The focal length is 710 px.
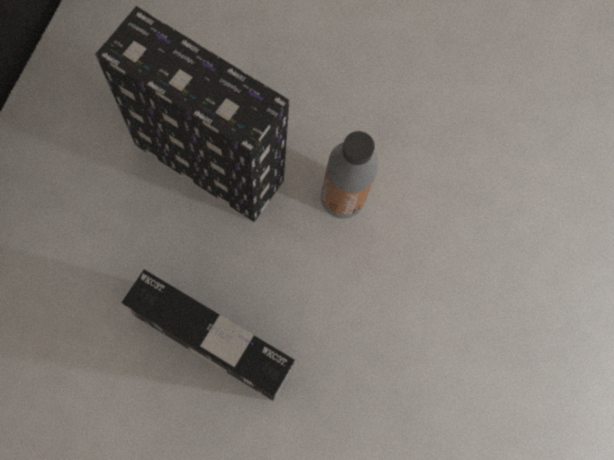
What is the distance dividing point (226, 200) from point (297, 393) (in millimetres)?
227

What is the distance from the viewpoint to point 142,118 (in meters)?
0.71

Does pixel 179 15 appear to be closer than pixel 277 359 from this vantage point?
No

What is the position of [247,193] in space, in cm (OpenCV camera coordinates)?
(-6.1, -3.7, 72.6)

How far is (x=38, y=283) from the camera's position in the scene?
0.77 meters

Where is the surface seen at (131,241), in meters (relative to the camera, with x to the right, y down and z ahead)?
(-0.198, 0.013, 0.792)

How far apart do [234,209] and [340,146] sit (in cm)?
16.5

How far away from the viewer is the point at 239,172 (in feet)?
2.23

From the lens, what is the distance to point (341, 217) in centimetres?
81.0

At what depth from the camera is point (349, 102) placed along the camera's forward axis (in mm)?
857

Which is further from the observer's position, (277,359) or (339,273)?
(339,273)

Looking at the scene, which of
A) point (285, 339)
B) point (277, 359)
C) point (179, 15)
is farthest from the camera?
point (179, 15)

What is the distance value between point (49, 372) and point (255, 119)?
14.19 inches

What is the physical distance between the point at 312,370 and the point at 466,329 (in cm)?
17.5

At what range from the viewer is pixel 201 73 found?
0.63m

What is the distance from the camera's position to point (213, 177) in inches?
29.42

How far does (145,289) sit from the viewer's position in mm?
689

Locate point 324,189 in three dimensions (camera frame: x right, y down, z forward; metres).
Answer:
(0.019, -0.044, 0.773)

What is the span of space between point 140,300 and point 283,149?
208mm

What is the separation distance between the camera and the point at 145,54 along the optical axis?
2.074ft

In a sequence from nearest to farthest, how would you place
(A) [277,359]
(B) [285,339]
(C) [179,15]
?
1. (A) [277,359]
2. (B) [285,339]
3. (C) [179,15]

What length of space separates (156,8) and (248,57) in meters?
0.13

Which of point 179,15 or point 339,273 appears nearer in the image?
point 339,273
